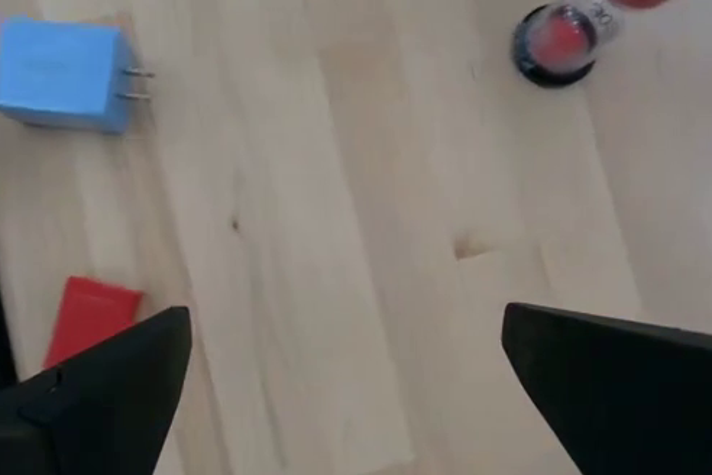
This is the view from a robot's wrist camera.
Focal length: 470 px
Would pushing the blue plug seen at <60, 76> toward the gripper mean moving it rightward in the camera's view?
yes

With col = 1 - int(2 * x / width), which index would the red block seen at <91, 320> get, column 0 or column 1?
column 1

